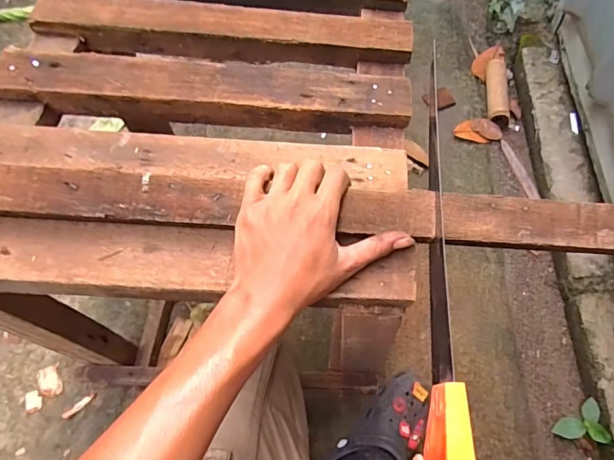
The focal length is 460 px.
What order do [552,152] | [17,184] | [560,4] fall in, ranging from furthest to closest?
1. [560,4]
2. [552,152]
3. [17,184]

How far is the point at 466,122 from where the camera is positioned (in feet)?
3.31

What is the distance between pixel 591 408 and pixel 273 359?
0.53 metres

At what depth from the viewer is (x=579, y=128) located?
35.47 inches

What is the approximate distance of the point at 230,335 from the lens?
347 millimetres

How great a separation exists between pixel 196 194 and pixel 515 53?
102.8 cm

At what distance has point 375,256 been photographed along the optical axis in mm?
383

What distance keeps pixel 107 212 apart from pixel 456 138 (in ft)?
2.63

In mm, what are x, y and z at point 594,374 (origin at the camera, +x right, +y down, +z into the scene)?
(480, 242, 713)

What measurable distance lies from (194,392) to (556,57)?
1098 mm

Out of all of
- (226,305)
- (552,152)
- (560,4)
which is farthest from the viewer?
(560,4)

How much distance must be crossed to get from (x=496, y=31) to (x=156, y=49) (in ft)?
3.08

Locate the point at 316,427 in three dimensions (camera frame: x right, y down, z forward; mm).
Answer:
(20, 311, 738)

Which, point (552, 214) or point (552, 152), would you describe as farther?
point (552, 152)

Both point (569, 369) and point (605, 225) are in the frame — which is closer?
point (605, 225)

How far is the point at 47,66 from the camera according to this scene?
0.55 m

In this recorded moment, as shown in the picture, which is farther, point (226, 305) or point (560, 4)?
point (560, 4)

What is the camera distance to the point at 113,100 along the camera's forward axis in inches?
20.46

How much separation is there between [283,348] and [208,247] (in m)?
0.24

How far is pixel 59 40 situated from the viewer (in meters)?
0.59

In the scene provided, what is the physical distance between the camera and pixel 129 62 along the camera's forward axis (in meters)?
0.54

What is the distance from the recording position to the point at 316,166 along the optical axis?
1.282 feet

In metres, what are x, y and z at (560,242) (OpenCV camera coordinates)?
(0.222, 0.011, 0.374)
